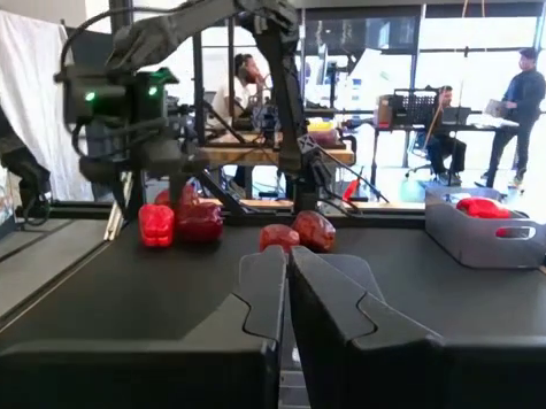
range the spot at (369, 72) to the spot at (533, 97) (inches): 62
range the spot at (82, 230) to the spot at (62, 205) (inches): 5
range the spot at (524, 286) to the spot at (287, 106) (inches): 18
